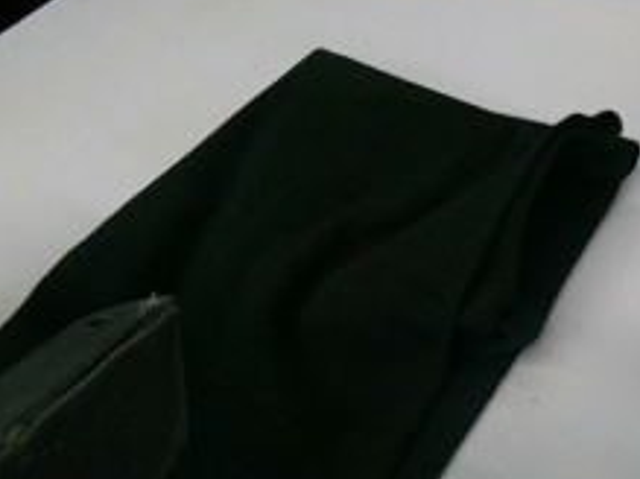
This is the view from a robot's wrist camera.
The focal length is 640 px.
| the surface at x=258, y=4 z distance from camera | 47.6 centimeters |
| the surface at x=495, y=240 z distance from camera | 19.5 centimeters |
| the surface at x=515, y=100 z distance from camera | 29.0 centimeters |
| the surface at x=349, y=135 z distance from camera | 28.3 centimeters |
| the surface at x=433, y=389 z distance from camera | 19.6 centimeters |
